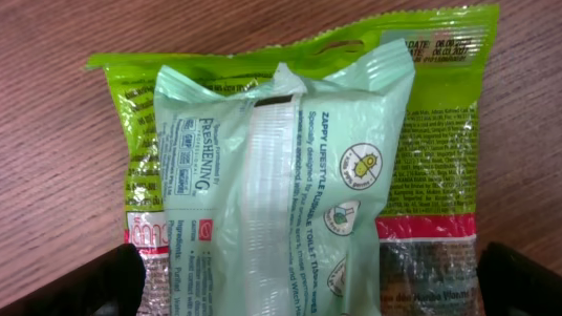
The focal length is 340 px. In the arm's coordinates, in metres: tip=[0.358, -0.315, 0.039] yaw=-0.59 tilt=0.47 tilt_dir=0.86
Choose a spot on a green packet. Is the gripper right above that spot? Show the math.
Green packet: at (425, 224)
Spot straight below the gripper: (308, 261)
Gap right in the picture ≈ 0.044 m
Gap up in the picture ≈ 0.005 m
Picture right, in the arm's axes = (cos(yaw), sin(yaw)) = (cos(-0.59), sin(-0.59)) = (0.831, -0.556)
Picture up, in the arm's axes = (-sin(yaw), cos(yaw)) = (0.556, 0.831)
Move = gap right × picture right + gap up × picture up = 0.044 × (0.831, -0.556) + 0.005 × (0.556, 0.831) = (0.039, -0.020) m
New position = tip + move = (0.358, -0.315) + (0.039, -0.020) = (0.397, -0.335) m
Distance to move = √(0.039² + (-0.020)²) = 0.044 m
Lined up (within 0.02 m)? 0.044 ≥ 0.02, so no
